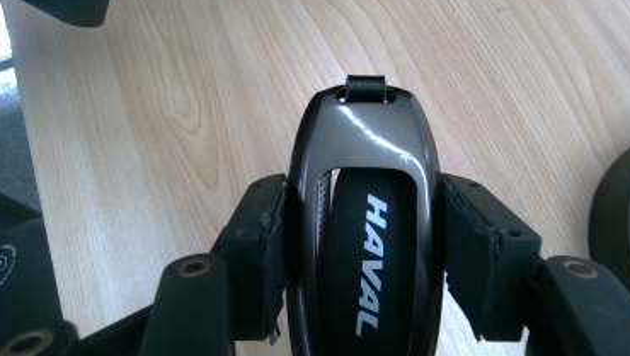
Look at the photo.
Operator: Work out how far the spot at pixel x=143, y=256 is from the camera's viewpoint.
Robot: ~20.9 cm
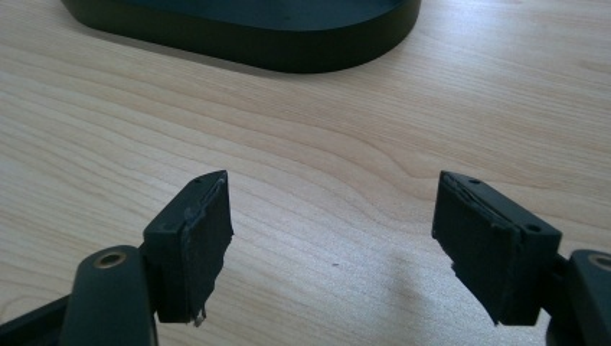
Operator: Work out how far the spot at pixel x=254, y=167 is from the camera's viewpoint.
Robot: ~16.1 cm
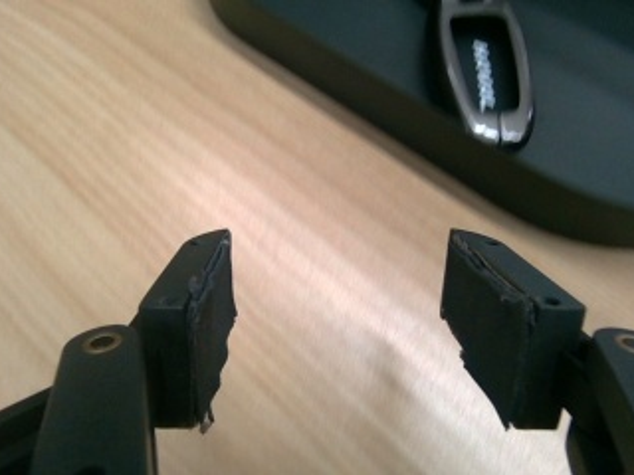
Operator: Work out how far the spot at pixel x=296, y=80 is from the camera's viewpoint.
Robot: ~20.6 cm
